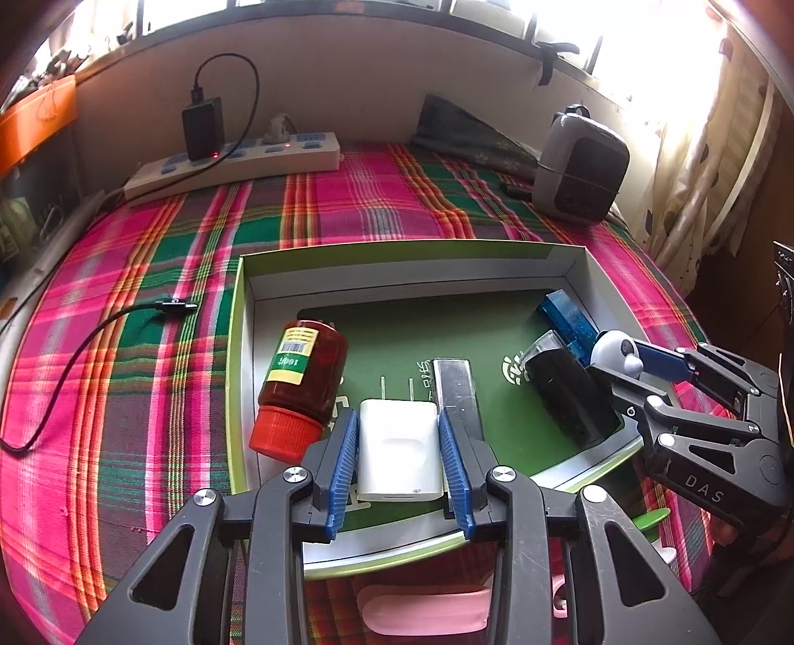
Range to the white charger in cm?
11.4
Find the true width of the red-capped bottle. (Unit: cm)
2.9
What distance separates the plaid cloth from the camera in cm?
11.6
